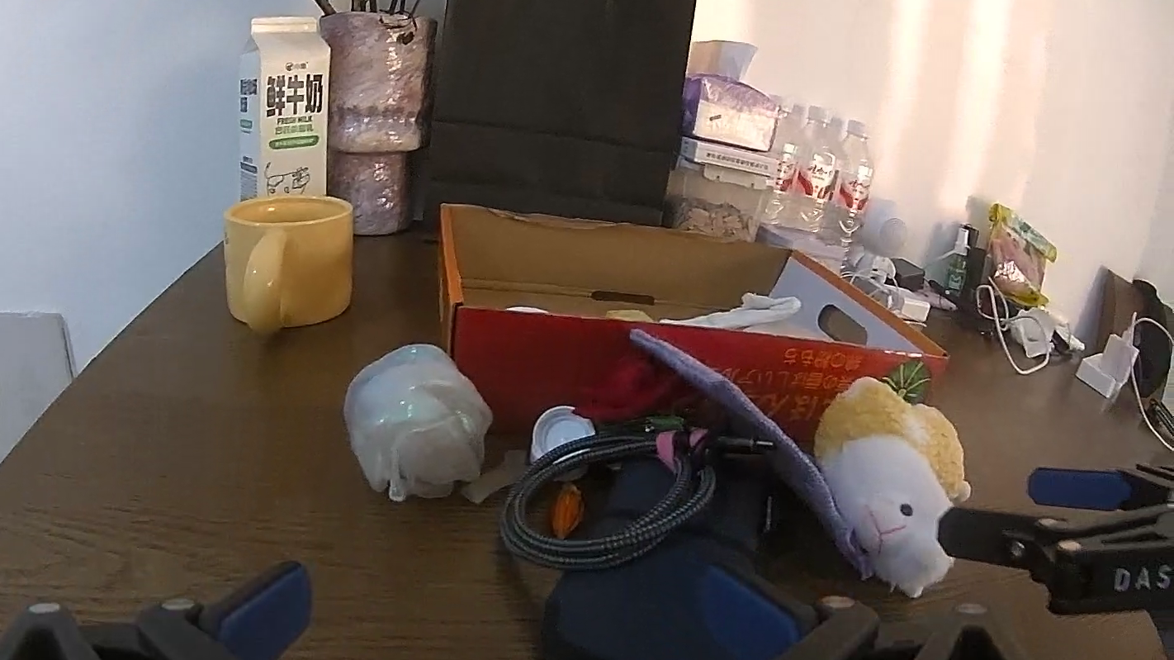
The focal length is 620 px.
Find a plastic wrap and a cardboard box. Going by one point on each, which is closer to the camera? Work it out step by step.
Plastic wrap: at (419, 424), depth: about 24.1 cm
Cardboard box: at (579, 272), depth: about 52.3 cm
Depths: 24.1 < 52.3
Answer: plastic wrap
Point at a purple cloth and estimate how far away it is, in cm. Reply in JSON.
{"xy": [791, 462], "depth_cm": 24.0}
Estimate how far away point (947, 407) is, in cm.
45.0
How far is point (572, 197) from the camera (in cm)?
62.9
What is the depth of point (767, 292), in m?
0.553
